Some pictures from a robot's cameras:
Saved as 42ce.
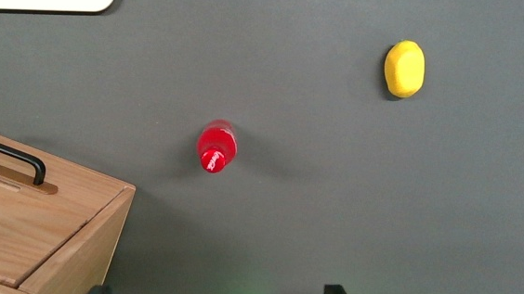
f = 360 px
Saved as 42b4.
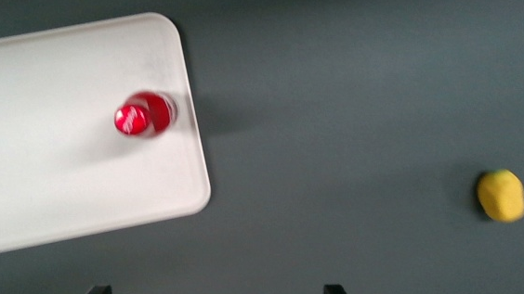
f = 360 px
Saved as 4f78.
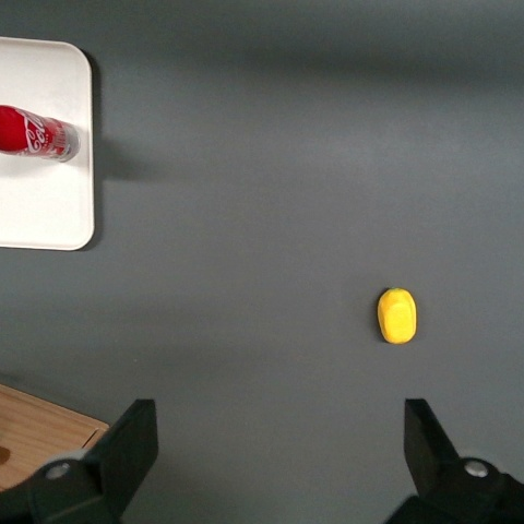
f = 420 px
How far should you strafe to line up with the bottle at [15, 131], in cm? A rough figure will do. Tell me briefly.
Around 29 cm to the left.
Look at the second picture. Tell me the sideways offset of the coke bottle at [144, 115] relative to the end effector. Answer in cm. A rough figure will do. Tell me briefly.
Best guess: 7 cm to the left.
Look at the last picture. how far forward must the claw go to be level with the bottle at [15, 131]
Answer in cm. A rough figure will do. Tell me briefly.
Something like 30 cm.
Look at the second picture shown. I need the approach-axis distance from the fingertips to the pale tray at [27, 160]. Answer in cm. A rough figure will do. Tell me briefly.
Estimated 32 cm.
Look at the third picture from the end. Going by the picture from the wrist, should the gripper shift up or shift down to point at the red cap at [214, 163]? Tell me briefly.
Direction: up.
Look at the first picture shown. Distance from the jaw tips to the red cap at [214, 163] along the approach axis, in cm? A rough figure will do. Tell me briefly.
Approx. 24 cm.
